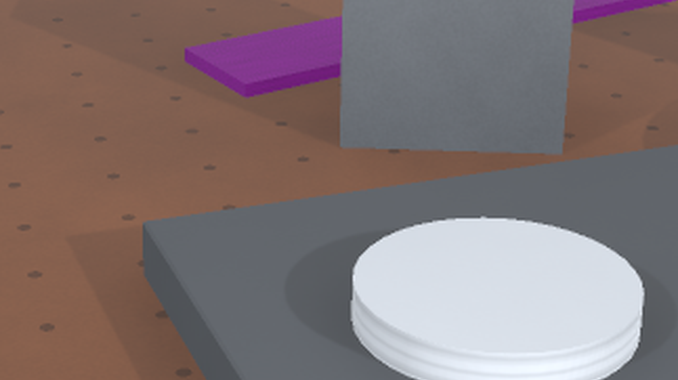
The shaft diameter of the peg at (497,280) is 1.7in.
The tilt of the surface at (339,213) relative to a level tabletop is 0°.
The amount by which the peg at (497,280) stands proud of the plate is 0.3in.
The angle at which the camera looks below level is 25°.
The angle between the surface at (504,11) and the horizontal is 90°.
